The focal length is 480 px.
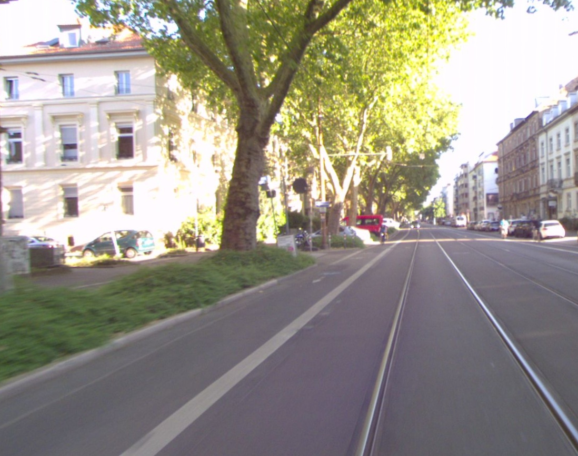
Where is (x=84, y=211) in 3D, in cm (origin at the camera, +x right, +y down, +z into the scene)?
(-1200, -107, 3468)

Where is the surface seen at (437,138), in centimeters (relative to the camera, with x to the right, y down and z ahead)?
(1493, -905, 4579)

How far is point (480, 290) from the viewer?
10.6 meters

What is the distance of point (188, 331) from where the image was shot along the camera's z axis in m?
8.82

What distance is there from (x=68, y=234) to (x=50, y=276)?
56.3ft

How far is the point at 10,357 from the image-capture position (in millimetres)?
6250

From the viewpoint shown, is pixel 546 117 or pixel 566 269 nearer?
pixel 566 269

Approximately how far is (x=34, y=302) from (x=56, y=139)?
30.5 metres

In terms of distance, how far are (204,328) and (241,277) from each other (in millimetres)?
3778

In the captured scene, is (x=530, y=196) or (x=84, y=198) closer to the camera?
(x=84, y=198)

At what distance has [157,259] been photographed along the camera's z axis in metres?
28.6

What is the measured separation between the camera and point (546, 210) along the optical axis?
173 ft

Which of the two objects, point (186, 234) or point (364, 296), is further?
point (186, 234)

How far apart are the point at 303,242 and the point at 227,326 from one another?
20.8m

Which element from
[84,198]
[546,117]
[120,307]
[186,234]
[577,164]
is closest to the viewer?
[120,307]

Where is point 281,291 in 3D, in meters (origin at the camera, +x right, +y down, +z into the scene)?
(-0.03, 1.63, 12.92)

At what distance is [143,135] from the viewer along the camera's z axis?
109 ft

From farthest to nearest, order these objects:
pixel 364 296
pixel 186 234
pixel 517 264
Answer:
pixel 186 234
pixel 517 264
pixel 364 296

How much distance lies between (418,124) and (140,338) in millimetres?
32563

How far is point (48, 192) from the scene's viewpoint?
35.4 metres

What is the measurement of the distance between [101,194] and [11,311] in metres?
28.2

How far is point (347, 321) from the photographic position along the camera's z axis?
26.8ft

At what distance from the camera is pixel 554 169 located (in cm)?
4858
